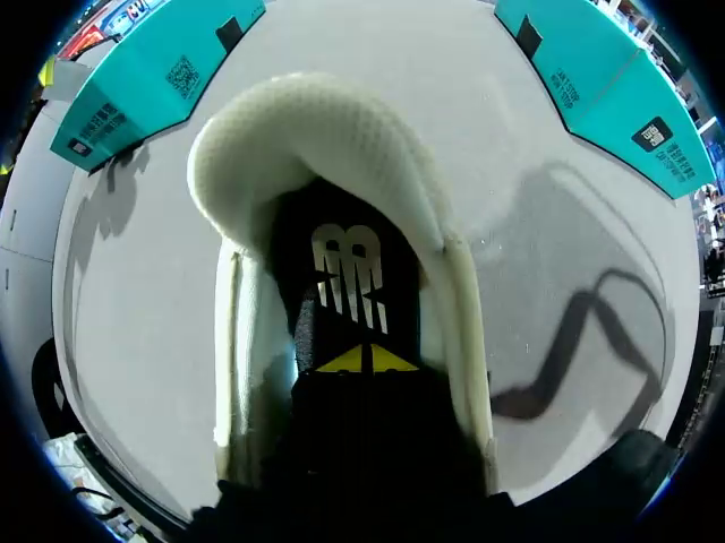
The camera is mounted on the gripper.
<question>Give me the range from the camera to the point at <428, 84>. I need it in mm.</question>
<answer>163 millimetres.</answer>
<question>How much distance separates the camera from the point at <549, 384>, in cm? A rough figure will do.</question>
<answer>12 centimetres.</answer>
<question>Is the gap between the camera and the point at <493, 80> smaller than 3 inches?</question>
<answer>Nope.</answer>
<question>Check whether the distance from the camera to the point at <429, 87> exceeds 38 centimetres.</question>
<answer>Nope.</answer>
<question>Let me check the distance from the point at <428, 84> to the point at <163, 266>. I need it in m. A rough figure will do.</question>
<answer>0.28 metres.</answer>
